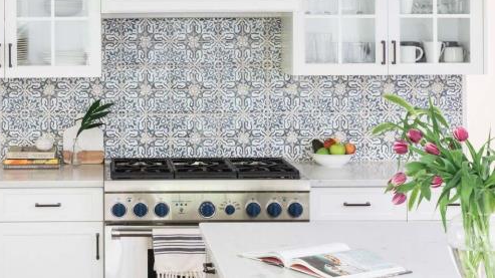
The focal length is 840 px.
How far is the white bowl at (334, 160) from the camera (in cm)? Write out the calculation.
Edge pixels: (311, 158), (351, 159)
Physical size ≈ 20.7 cm
Size in pixels = sqrt((351 - 311)^2 + (159 - 158)^2) = 40 px
Distance from the camera = focal length * physical size / size in pixels = 840 * 20.7 / 40 = 434.7 cm
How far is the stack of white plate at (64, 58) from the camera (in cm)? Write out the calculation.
Edge pixels: (41, 57), (88, 57)
Physical size ≈ 24.3 cm
Size in pixels = 88 - 41 = 47 px
Distance from the camera = focal length * physical size / size in pixels = 840 * 24.3 / 47 = 434.3 cm
